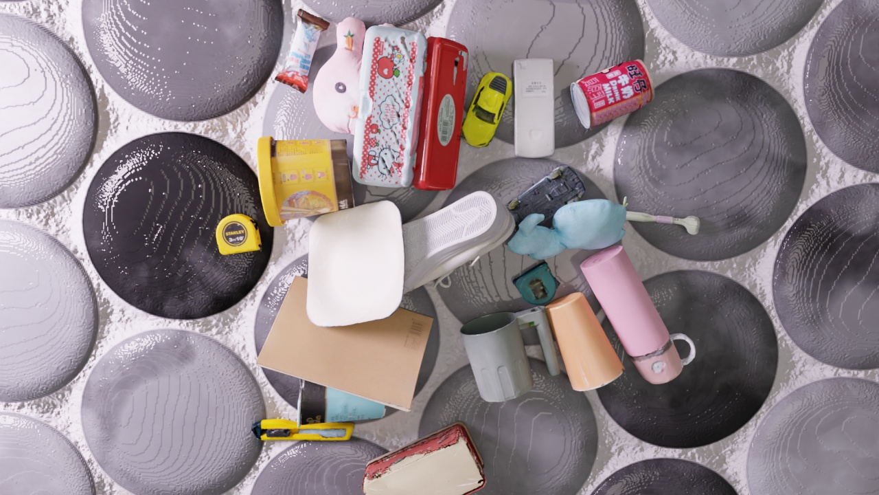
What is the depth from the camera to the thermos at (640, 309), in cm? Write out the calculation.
Edges: (595, 253), (677, 377)
Real span parallel to the image plane: about 20.9 cm
Span in the image = sqrt((677 - 595)^2 + (377 - 253)^2) = 149 px
Focal length: about 630 px
Distance = focal length * real span / span in the image = 630 * 20.9 / 149 = 88.4 cm
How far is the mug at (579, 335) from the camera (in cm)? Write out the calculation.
Edges: (563, 297), (602, 386)
Real span parallel to the image plane: about 13.8 cm
Span in the image = sqrt((602 - 563)^2 + (386 - 297)^2) = 97 px
Distance = focal length * real span / span in the image = 630 * 13.8 / 97 = 89.6 cm
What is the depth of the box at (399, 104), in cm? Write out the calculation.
Edges: (417, 31), (403, 187)
Real span parallel to the image plane: about 20.5 cm
Span in the image = sqrt((417 - 403)^2 + (187 - 31)^2) = 157 px
Distance = focal length * real span / span in the image = 630 * 20.5 / 157 = 82.3 cm
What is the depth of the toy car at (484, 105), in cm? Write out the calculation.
Edges: (502, 73), (471, 146)
Real span parallel to the image plane: about 10.8 cm
Span in the image = sqrt((502 - 471)^2 + (146 - 73)^2) = 79 px
Distance = focal length * real span / span in the image = 630 * 10.8 / 79 = 86.1 cm
